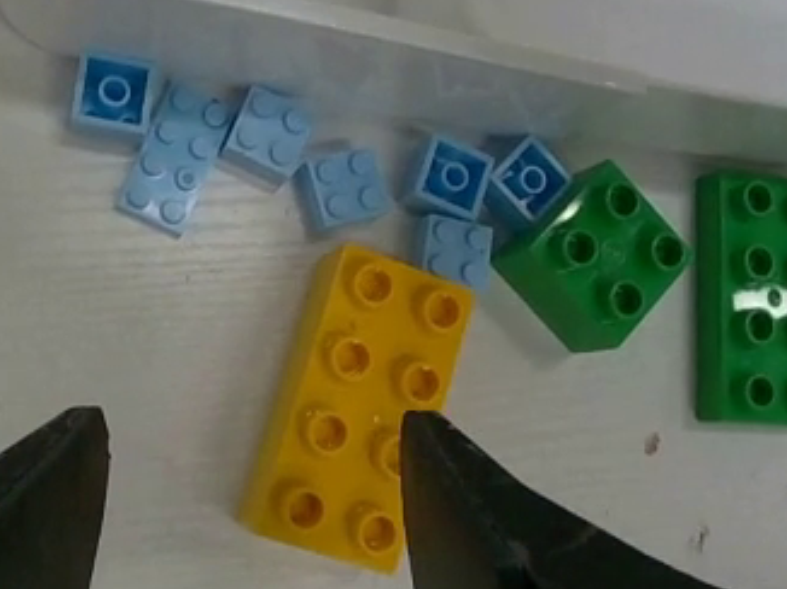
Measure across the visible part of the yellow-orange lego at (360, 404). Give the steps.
True size ≈ 6.3 cm
Edge pixels: (313, 551), (405, 266)
Size in pixels = √((405 - 313)² + (551 - 266)²) = 299 px
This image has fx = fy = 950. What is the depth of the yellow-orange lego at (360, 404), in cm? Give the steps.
Distance from the camera = focal length · true size / size in pixels = 950 · 6.3 / 299 = 20.0 cm
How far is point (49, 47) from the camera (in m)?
0.203
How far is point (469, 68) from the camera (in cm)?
19.1
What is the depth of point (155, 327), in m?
0.207
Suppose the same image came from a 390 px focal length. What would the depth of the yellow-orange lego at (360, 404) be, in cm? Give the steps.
Distance from the camera = focal length · true size / size in pixels = 390 · 6.3 / 299 = 8.2 cm
